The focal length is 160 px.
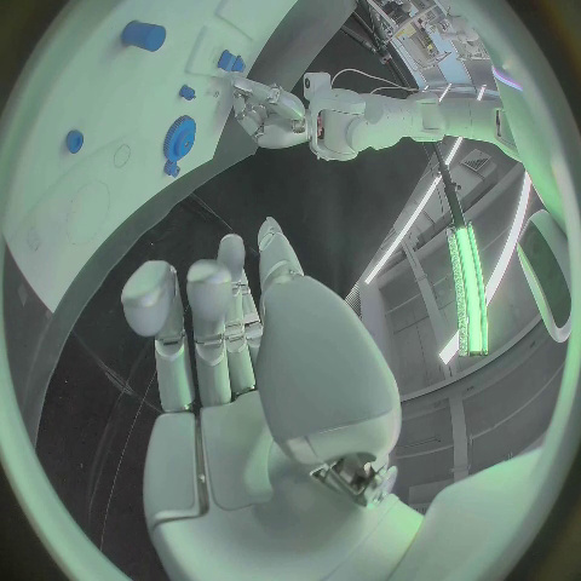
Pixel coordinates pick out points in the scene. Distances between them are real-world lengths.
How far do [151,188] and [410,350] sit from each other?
3.10 meters

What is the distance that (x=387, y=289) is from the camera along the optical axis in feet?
8.99

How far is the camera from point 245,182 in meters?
0.88

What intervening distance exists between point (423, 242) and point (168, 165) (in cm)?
379.9

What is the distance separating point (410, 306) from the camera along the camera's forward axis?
2.33 metres

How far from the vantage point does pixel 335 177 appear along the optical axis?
37.91 inches

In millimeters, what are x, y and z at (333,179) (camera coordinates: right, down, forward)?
(325, -589, 969)

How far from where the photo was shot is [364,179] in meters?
0.98

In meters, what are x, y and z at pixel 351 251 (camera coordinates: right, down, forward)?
(0.548, -0.254, 1.261)

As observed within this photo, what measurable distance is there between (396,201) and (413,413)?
1777 millimetres

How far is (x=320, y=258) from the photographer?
125.7 cm

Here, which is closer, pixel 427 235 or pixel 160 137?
pixel 160 137

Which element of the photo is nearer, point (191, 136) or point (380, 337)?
point (191, 136)

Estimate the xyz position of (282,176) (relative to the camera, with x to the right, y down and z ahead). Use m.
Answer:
(-0.013, -0.559, 0.911)

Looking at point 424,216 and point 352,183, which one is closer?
point 352,183

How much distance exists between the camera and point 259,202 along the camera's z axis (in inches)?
37.86

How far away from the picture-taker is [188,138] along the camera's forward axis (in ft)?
0.58

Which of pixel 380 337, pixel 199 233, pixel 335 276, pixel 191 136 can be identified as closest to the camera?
pixel 191 136

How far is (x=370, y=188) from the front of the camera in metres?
1.02

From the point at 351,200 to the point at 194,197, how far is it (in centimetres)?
100.7

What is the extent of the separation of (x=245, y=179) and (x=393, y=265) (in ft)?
9.56

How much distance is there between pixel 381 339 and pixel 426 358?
2.677ft

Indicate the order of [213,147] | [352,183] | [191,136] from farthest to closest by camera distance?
[352,183] → [213,147] → [191,136]
